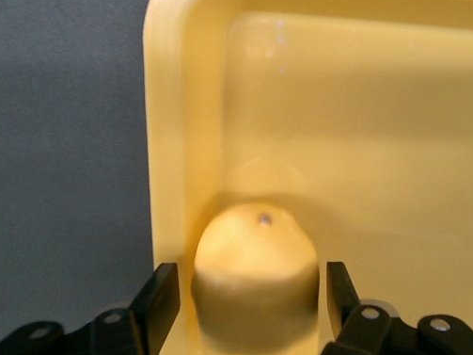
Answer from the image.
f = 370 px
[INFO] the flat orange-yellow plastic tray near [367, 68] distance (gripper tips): 11.2 cm.
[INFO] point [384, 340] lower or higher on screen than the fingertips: Lower.
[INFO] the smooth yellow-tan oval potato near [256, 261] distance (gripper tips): 3.3 cm.
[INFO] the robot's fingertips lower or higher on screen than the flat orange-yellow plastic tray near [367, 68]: Lower.
